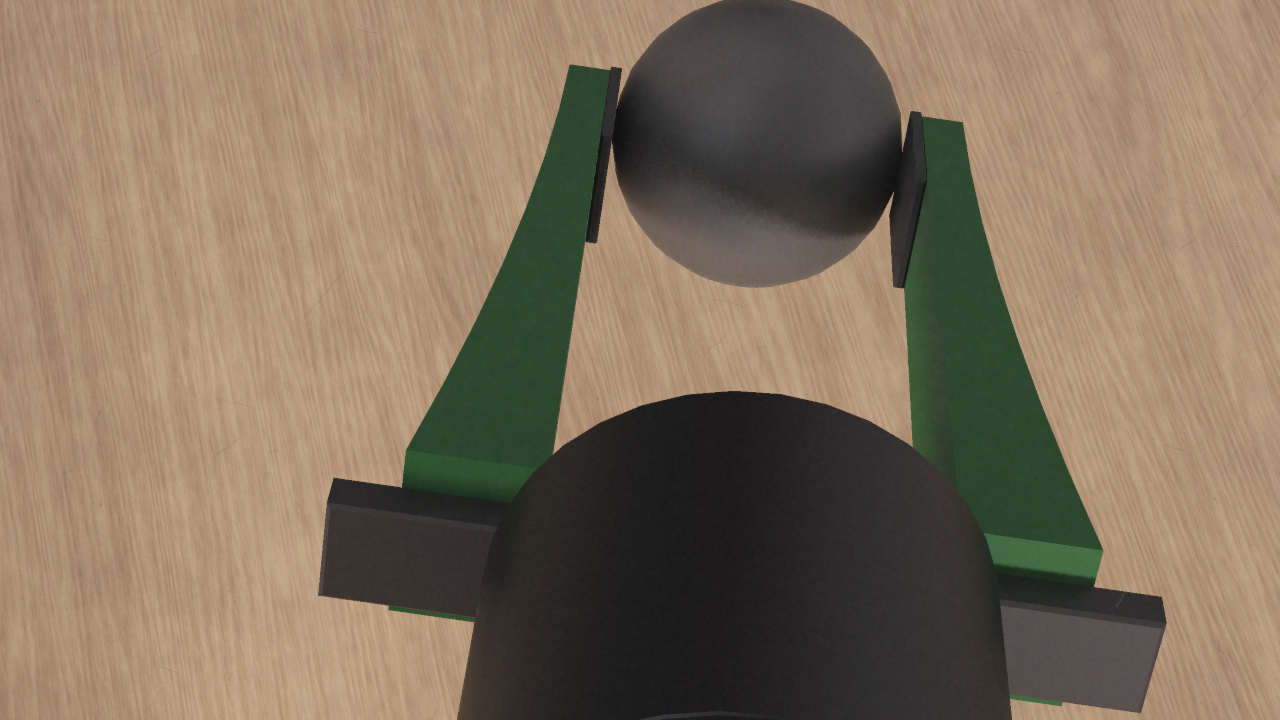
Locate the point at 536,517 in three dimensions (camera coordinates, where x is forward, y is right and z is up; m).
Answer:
(0.285, -0.011, -0.016)

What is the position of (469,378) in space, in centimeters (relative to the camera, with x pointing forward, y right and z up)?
(31.8, -2.0, -0.2)

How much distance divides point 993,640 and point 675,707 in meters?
0.05

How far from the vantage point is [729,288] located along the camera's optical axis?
5.304 ft

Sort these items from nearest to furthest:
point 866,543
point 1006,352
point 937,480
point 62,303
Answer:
point 866,543 < point 937,480 < point 1006,352 < point 62,303

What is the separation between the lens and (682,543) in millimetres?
265

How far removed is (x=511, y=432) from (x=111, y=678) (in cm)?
123.1

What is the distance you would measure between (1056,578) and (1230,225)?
1.36 m

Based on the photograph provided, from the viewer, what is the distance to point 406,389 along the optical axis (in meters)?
1.59

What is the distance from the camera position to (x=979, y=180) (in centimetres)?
165.2

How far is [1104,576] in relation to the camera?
4.981ft

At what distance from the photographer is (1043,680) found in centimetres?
30.6

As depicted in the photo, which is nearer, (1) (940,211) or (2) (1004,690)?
(2) (1004,690)

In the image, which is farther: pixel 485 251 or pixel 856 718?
pixel 485 251

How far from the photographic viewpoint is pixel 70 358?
160.0 cm

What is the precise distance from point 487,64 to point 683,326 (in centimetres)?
22.5

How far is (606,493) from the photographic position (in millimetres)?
278
